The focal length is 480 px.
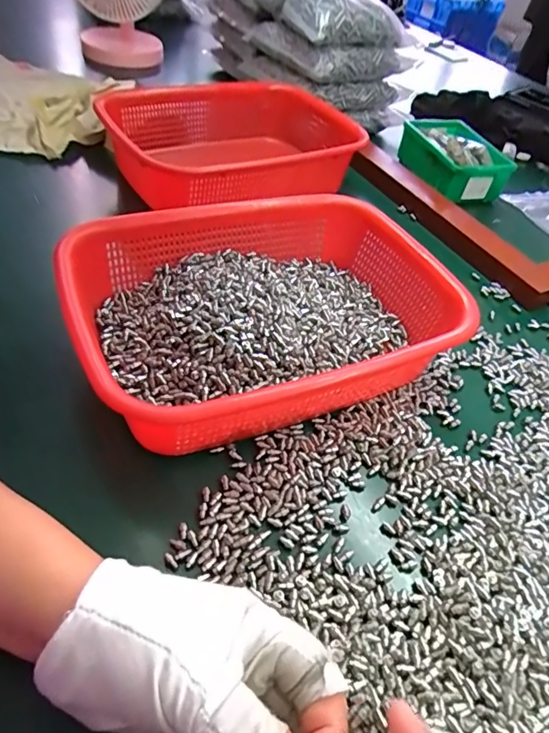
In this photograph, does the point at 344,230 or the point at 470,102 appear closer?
the point at 344,230

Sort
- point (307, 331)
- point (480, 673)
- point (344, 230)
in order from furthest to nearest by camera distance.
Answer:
1. point (344, 230)
2. point (307, 331)
3. point (480, 673)

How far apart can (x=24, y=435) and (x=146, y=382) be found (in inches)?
3.27

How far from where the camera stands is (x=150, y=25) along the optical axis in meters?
1.049

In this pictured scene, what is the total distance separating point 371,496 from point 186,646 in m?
0.174

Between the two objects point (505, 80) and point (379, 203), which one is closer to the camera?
point (379, 203)

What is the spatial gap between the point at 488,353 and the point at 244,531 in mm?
281

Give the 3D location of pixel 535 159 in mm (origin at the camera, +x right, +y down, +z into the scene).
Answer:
(421, -333, 769)

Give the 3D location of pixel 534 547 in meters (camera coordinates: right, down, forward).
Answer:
(0.168, 0.116, 0.308)

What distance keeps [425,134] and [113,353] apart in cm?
55.4

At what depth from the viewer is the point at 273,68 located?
28.92 inches

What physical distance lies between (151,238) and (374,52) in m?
0.512

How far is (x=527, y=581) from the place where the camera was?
0.287 metres

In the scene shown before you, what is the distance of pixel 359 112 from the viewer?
73.0 cm

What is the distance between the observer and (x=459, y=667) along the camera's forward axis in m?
0.254

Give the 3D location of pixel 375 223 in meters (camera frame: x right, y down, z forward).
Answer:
(0.095, -0.133, 0.447)

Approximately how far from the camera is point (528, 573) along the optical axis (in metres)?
0.293

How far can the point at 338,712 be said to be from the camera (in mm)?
180

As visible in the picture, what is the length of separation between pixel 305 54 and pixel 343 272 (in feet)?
1.250

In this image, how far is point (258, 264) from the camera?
0.430 meters

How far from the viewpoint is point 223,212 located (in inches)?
16.42

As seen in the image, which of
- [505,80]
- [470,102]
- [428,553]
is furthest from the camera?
[505,80]
